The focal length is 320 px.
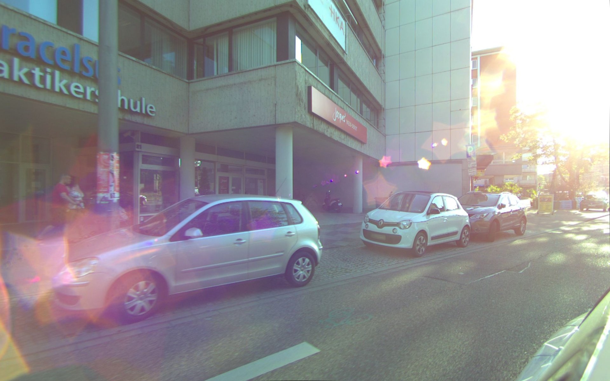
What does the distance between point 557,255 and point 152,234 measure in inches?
350

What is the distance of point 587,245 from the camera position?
912 cm

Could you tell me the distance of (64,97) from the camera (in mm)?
8440

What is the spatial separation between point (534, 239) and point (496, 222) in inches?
53.2

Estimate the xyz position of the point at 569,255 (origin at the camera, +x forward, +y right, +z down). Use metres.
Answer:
(7.54, 6.42, 1.58)

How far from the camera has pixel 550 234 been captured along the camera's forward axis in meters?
11.7

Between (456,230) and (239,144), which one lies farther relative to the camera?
(239,144)

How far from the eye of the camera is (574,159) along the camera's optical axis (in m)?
35.7

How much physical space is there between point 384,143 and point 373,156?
2988 mm

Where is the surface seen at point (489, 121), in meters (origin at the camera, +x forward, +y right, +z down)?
(47.85, 28.64, -9.60)

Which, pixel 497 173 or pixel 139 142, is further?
pixel 497 173

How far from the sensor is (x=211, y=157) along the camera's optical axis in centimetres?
1524

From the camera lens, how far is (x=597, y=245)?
9.14m

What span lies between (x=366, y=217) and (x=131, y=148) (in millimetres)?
8957

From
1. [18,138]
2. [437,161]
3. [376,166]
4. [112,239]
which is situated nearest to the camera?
[112,239]

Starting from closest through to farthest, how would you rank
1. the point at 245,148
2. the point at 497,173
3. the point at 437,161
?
the point at 245,148
the point at 437,161
the point at 497,173

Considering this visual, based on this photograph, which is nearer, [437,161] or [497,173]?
[437,161]

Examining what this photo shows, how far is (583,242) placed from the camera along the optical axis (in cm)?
953

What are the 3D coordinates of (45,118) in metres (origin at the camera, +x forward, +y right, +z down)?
(10.02, -8.10, -2.08)

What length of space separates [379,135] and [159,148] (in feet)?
47.8

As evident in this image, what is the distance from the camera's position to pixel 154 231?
421 cm

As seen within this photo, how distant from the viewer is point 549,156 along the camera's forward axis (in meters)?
36.3

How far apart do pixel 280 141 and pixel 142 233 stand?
24.2 ft
